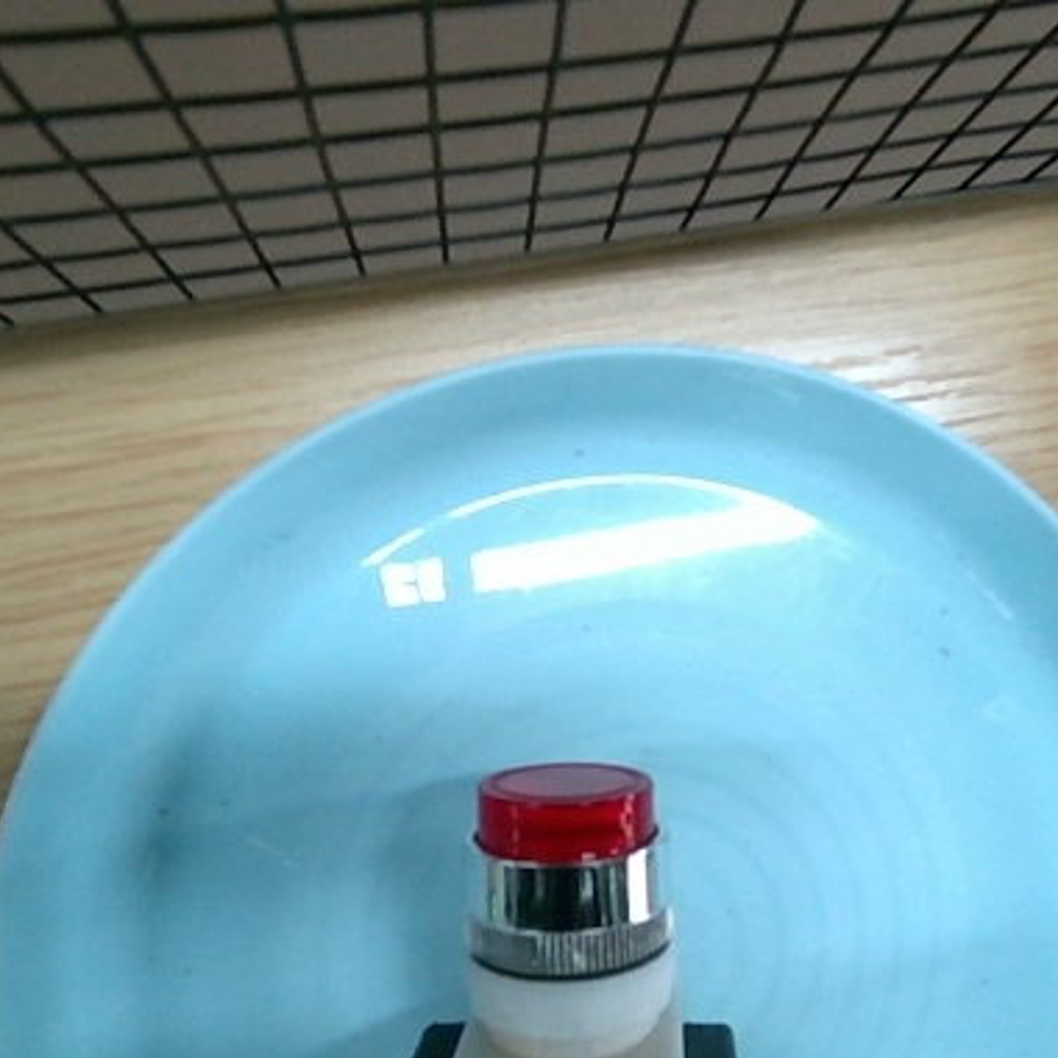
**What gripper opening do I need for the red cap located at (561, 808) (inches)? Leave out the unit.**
0.9

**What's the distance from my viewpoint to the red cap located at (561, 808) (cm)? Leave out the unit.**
13.4

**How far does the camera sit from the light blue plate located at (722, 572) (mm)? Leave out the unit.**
173

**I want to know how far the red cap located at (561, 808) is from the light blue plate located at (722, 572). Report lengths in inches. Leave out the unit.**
2.2

